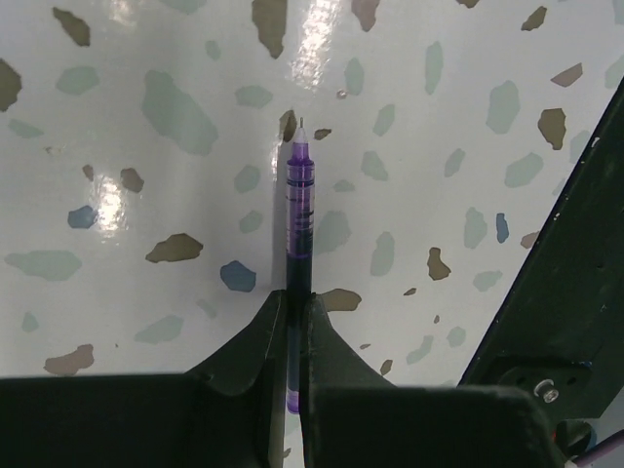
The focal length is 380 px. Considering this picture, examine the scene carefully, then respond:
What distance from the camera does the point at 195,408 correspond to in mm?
41

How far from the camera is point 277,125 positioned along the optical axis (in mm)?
127

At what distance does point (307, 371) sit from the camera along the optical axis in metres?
0.076

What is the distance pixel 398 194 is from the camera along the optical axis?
15.1 cm

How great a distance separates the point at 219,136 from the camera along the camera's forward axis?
0.124 meters

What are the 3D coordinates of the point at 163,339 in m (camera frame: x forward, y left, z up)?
(0.153, 0.063, -0.041)

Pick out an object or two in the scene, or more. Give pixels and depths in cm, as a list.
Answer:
- thin pen (298,210): 12.8 cm

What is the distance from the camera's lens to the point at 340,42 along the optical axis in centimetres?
12.1

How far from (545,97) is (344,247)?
0.325 ft

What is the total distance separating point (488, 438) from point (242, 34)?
0.389 feet

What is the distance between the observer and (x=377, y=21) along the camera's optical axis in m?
0.121

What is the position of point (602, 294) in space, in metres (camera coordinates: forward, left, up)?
(0.204, -0.154, -0.031)

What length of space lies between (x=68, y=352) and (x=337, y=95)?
0.456 feet

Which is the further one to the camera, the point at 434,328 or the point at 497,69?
the point at 434,328

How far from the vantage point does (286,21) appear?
0.114 meters

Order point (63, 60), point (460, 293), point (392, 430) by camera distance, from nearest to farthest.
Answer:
point (392, 430)
point (63, 60)
point (460, 293)

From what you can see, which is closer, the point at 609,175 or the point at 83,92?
the point at 83,92

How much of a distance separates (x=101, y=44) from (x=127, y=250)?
2.56 inches
